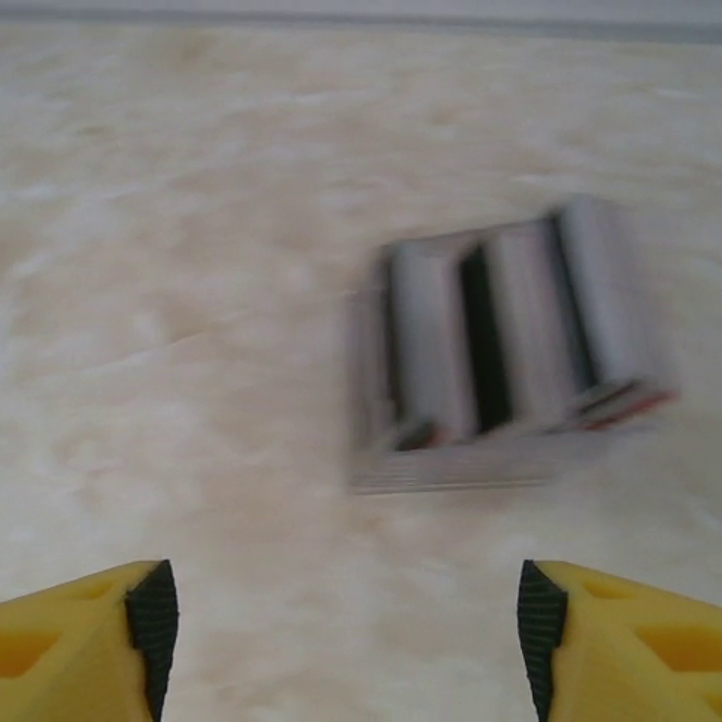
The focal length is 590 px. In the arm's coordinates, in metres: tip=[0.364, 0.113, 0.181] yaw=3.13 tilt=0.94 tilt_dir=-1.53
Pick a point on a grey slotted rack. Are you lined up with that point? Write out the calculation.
Grey slotted rack: pixel (509, 363)
Where the gripper would land if it went straight down: (375, 646)
Offset right in the picture ≈ 0.055 m
Offset up in the picture ≈ 0.094 m
Picture right, in the arm's axes = (cos(yaw), sin(yaw)) = (cos(3.13), sin(3.13)) = (-1.000, 0.012)
Picture up, in the arm's axes = (-sin(yaw), cos(yaw)) = (-0.012, -1.000)
Move = offset right × picture right + offset up × picture up = 0.055 × (-1.000, 0.012) + 0.094 × (-0.012, -1.000) = (-0.056, -0.093) m
New position = tip + move = (0.364, 0.113) + (-0.056, -0.093) = (0.308, 0.020) m
Length of the move = √((-0.056)² + (-0.093)²) = 0.109 m
Lined up (within 0.02 m)? 0.109 ≥ 0.02, so no
